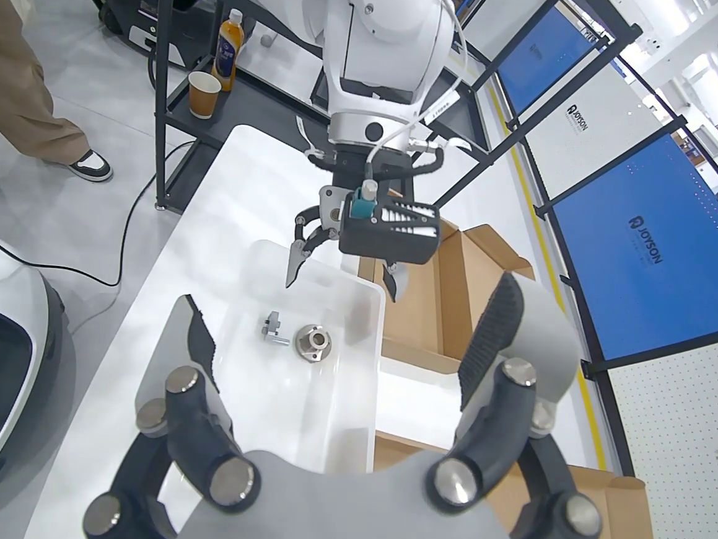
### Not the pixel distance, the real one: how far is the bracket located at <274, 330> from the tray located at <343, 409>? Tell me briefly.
Looks like 139 millimetres.

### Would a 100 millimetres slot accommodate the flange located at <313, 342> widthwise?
Yes

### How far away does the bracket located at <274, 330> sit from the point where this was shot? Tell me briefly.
Around 403 millimetres.

